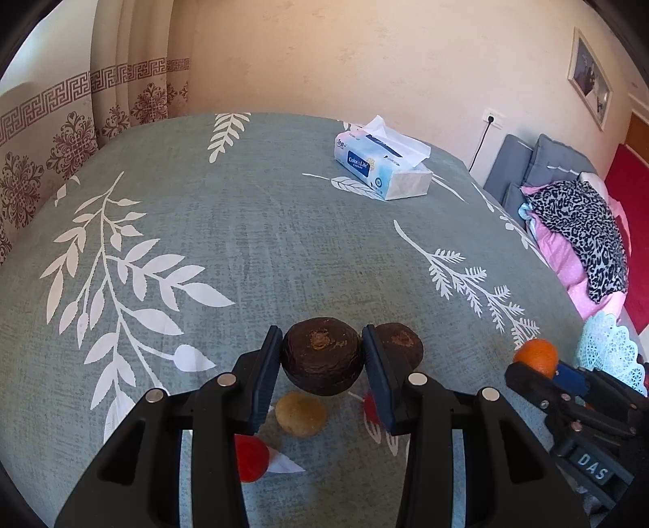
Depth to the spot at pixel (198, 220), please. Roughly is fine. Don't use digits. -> Twenty-two centimetres.
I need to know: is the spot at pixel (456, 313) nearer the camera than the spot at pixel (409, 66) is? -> Yes.
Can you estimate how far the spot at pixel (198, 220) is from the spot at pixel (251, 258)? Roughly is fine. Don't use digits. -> Seven centimetres.
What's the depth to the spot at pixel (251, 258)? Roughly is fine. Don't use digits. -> Twenty centimetres.
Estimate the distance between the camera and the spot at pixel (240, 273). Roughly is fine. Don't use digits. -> Nineteen centimetres.
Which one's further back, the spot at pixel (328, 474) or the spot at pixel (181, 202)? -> The spot at pixel (181, 202).
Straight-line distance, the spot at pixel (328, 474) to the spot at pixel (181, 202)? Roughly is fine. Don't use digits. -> Twenty-seven centimetres.
